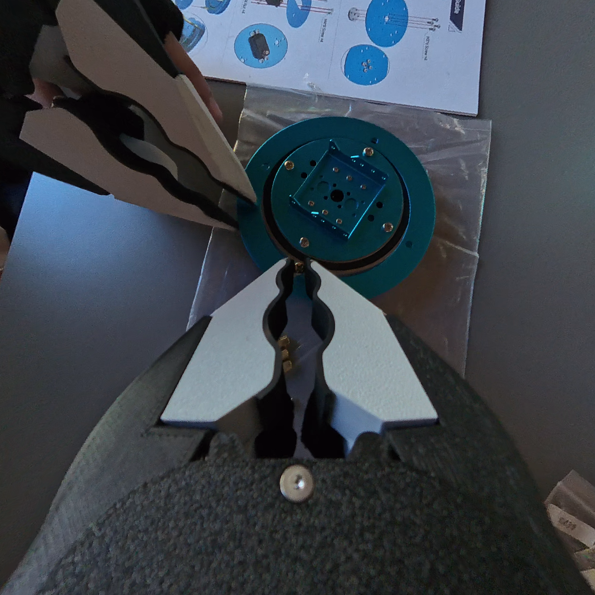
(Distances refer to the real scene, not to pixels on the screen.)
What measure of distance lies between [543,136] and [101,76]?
0.269 metres

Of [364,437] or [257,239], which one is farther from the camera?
[257,239]

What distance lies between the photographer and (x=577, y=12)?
0.206 metres

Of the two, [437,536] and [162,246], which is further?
[162,246]

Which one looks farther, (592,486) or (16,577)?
(592,486)

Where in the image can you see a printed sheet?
[347, 32]

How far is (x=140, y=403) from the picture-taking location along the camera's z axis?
0.069 m

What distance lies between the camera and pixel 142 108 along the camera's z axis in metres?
0.123

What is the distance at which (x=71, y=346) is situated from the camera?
0.177 meters

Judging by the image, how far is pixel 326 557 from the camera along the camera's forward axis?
0.138ft

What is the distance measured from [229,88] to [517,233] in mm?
228

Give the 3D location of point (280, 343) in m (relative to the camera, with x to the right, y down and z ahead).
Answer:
(-0.010, 0.028, 0.169)

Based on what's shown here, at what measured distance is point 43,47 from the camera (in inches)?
4.60

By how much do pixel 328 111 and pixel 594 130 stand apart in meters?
0.191

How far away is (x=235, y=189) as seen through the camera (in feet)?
0.492

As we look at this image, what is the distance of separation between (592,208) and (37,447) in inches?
15.13

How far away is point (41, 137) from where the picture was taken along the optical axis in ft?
0.416

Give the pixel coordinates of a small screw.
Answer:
[298, 267]

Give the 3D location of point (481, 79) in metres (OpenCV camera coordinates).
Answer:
(0.137, -0.162, 0.200)
